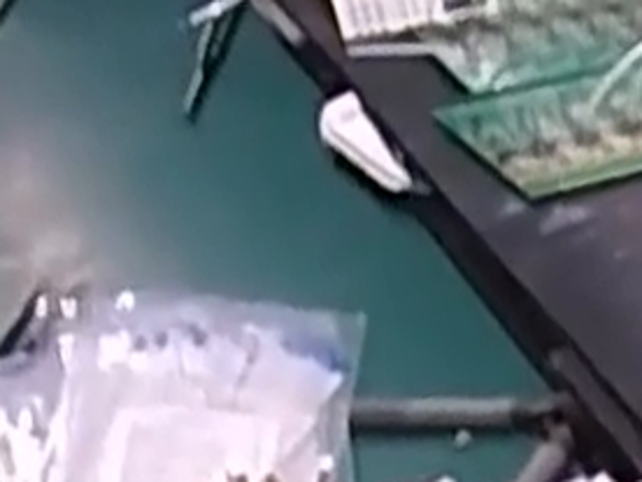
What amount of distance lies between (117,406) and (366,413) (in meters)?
0.085

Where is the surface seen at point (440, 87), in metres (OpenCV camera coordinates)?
(0.053, -0.068, 0.763)

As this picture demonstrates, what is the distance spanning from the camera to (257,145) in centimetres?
76.6

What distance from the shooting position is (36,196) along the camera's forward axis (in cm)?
77.6

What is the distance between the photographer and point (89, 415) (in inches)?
23.53

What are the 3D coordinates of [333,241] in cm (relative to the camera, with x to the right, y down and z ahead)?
(0.6, 0.0, 74.9)

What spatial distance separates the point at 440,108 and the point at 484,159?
0.243 feet

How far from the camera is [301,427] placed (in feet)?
1.928

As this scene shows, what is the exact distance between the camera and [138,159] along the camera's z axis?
79.6 centimetres

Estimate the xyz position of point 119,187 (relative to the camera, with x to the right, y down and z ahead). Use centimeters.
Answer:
(-9.0, -2.5, 80.2)

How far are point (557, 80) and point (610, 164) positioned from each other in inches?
2.95

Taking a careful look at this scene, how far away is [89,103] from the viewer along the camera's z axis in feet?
2.622

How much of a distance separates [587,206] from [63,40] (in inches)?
11.16

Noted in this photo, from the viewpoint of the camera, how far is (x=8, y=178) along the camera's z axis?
2.585 ft

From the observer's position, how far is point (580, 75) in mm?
737

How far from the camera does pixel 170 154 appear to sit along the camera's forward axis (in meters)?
0.793

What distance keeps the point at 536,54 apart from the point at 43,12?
243mm
